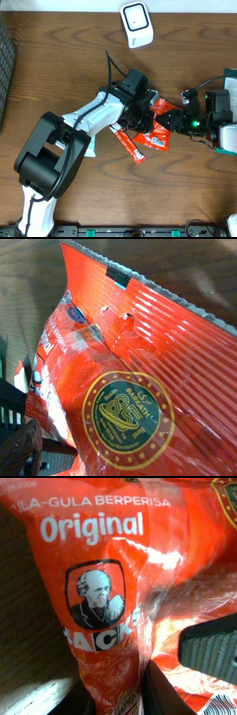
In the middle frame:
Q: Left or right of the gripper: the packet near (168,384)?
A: Right.
